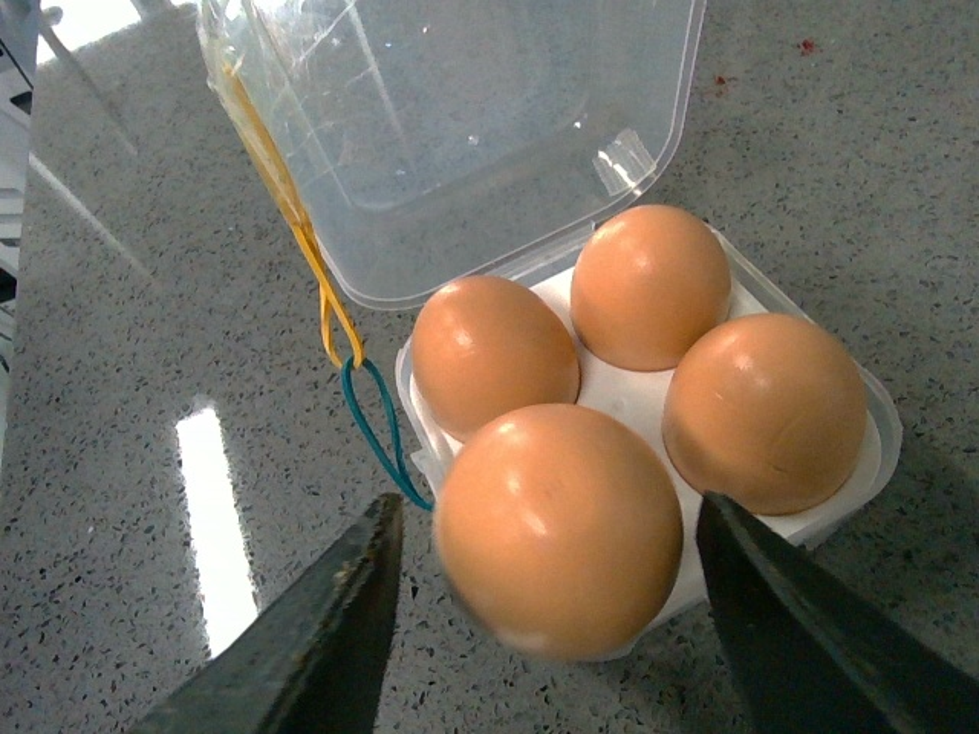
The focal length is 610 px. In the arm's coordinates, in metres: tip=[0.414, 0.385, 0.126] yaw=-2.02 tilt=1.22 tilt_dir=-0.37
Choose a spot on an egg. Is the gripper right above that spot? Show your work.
Egg: pixel (559, 528)
Spot straight below the gripper: (538, 511)
Gap right in the image ≈ 0.004 m
Gap up in the image ≈ -0.007 m
Image right, in the arm's axes = (cos(yaw), sin(yaw)) = (cos(-2.02), sin(-2.02)) = (-0.434, -0.901)
Image up, in the arm's axes = (-sin(yaw), cos(yaw)) = (0.901, -0.434)
Move = gap right × image right + gap up × image up = 0.004 × (-0.434, -0.901) + (-0.007) × (0.901, -0.434) = (-0.008, -0.001) m
Target = tip + move = (0.414, 0.385) + (-0.008, -0.001) = (0.406, 0.384) m
Distance to move = √((-0.008)² + (-0.001)²) = 0.008 m
Lined up (within 0.02 m)? 0.008 < 0.02, so yes
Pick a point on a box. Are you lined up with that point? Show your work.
Box: pixel (872, 461)
Spot straight below the gripper: (538, 511)
Gap right in the image ≈ 0.068 m
Gap up in the image ≈ 0.020 m
Image right, in the arm's axes = (cos(yaw), sin(yaw)) = (cos(-2.02), sin(-2.02)) = (-0.434, -0.901)
Image up, in the arm's axes = (-sin(yaw), cos(yaw)) = (0.901, -0.434)
Move = gap right × image right + gap up × image up = 0.068 × (-0.434, -0.901) + 0.020 × (0.901, -0.434) = (-0.011, -0.070) m
Target = tip + move = (0.414, 0.385) + (-0.011, -0.070) = (0.403, 0.315) m
Distance to move = √((-0.011)² + (-0.070)²) = 0.071 m
Lined up (within 0.02 m)? 0.071 ≥ 0.02, so no
